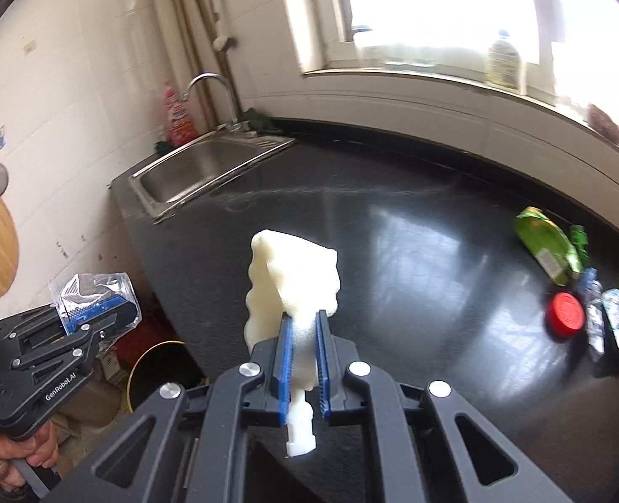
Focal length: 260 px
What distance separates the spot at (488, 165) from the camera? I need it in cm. ~37.0 centimetres.
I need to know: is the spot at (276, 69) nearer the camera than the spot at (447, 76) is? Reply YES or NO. NO.
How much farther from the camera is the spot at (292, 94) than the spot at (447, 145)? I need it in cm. ~19.9 centimetres.
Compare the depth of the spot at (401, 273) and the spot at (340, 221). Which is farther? The spot at (340, 221).
